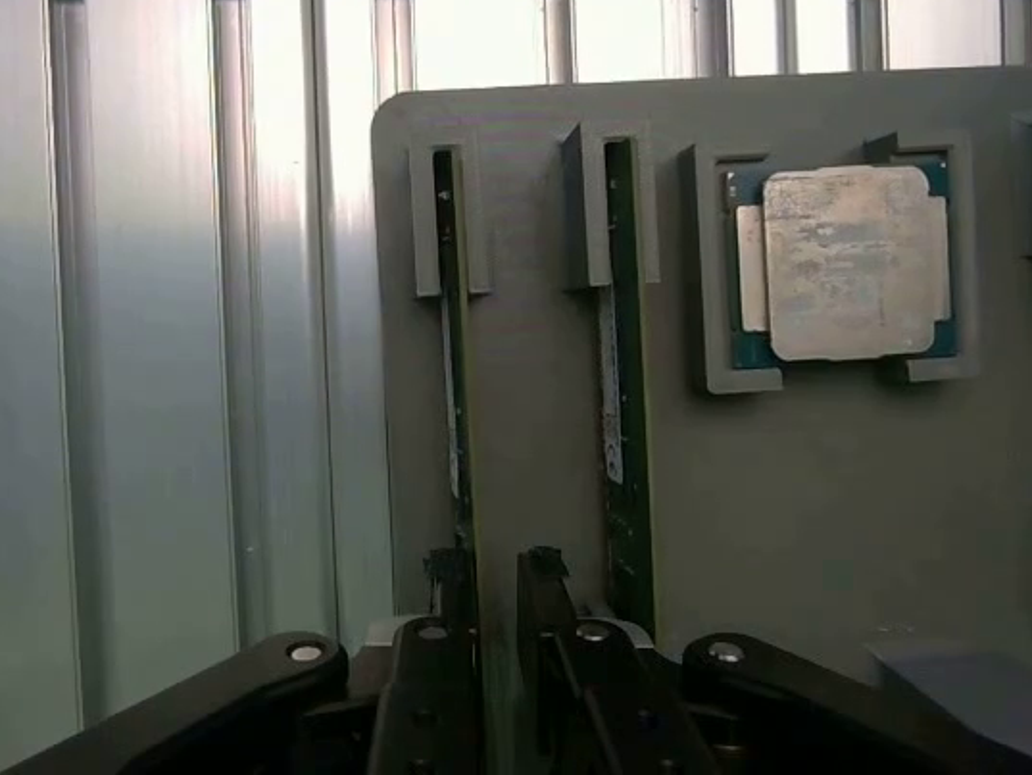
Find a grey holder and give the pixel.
(531, 335)

